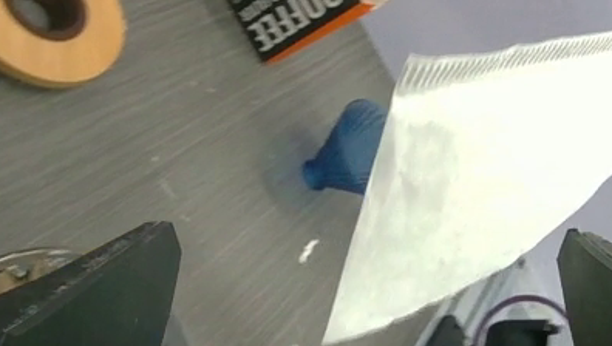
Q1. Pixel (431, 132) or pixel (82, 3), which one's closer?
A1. pixel (431, 132)

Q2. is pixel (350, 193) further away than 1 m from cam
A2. No

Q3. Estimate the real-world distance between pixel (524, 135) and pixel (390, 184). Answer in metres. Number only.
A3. 0.040

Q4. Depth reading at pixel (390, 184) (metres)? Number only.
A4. 0.179

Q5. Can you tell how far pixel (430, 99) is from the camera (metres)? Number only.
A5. 0.160

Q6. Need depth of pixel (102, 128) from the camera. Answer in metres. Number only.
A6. 0.505

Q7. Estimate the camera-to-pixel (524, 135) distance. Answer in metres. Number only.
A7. 0.179

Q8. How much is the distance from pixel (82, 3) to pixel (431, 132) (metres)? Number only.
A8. 0.397

